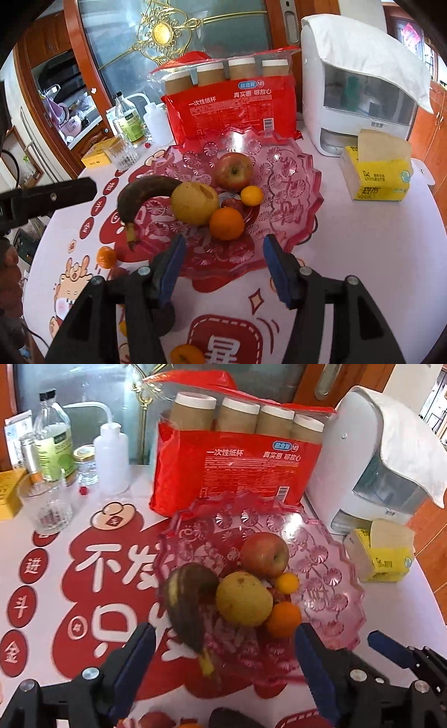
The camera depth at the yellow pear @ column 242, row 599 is 238mm.
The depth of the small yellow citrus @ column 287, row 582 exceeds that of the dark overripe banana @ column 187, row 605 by 126mm.
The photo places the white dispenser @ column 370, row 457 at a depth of 305mm.
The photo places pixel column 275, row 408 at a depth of 313mm.
